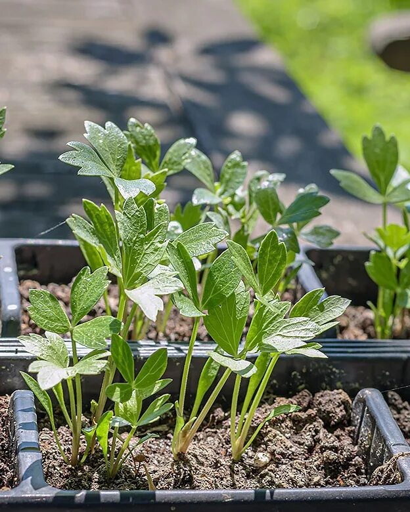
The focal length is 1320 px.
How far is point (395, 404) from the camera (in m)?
0.495
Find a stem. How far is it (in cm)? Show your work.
Location: (251, 410)
Edges: (233, 459), (275, 354)
Size in pixels = sqrt((275 - 233)^2 + (459 - 354)^2) = 113 px
True size ≈ 3.8 cm
Depth = focal length * true size / size in pixels = 1320 * 3.8 / 113 = 44.4 cm
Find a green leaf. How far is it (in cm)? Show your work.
Location: (105, 233)
Edges: (91, 201), (119, 273)
Size in pixels = sqrt((119 - 91)^2 + (273 - 201)^2) = 77 px
True size ≈ 2.5 cm
Depth = focal length * true size / size in pixels = 1320 * 2.5 / 77 = 42.9 cm
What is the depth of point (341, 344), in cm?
49.8
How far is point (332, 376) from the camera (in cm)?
48.9
